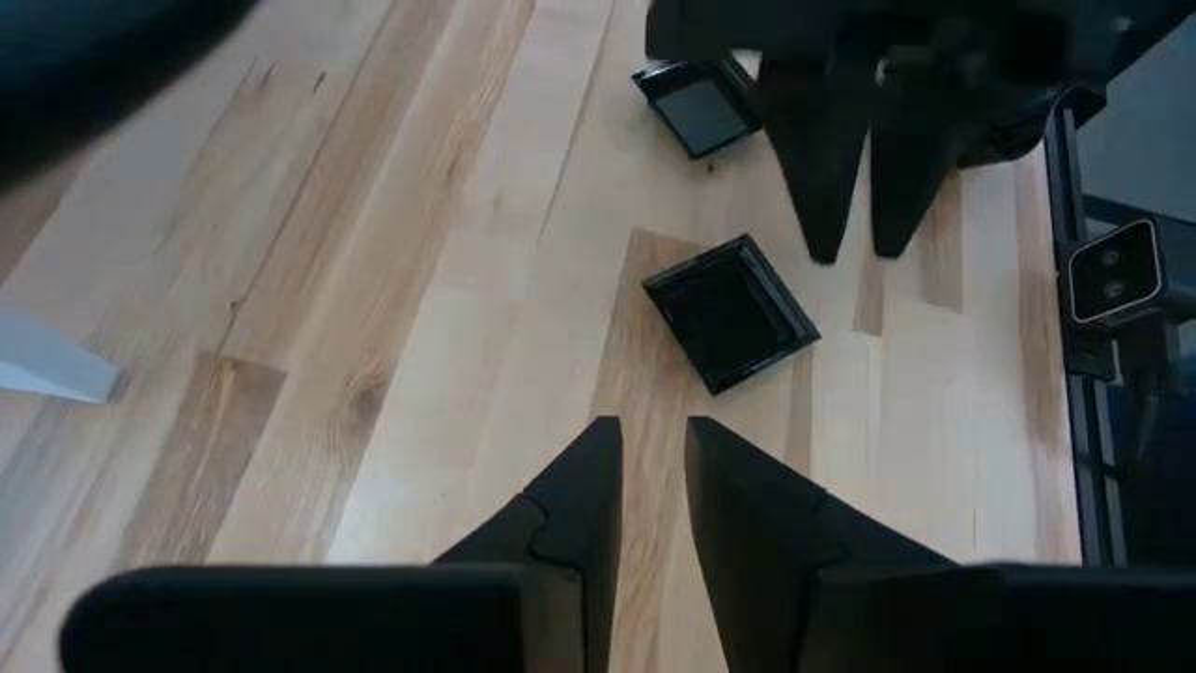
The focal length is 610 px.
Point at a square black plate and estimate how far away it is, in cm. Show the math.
Location: (740, 326)
Edge pixels: (697, 256), (766, 365)
Size in the image = √((766 - 697)² + (365 - 256)²) = 129 px
Physical size ≈ 6.1 cm
Distance from the camera = focal length · physical size / size in the image = 610 · 6.1 / 129 = 28.8 cm
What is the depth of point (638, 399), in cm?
27.6
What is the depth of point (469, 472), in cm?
25.5
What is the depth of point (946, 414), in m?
0.29
